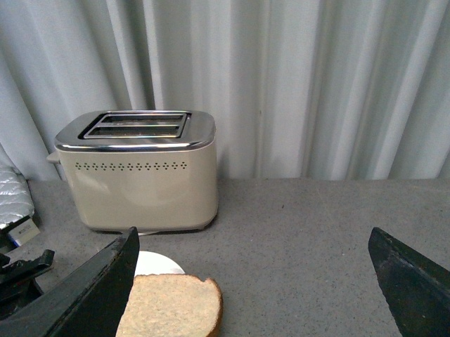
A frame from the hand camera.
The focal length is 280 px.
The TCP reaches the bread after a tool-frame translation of 8 cm left, 26 cm down and 15 cm forward.
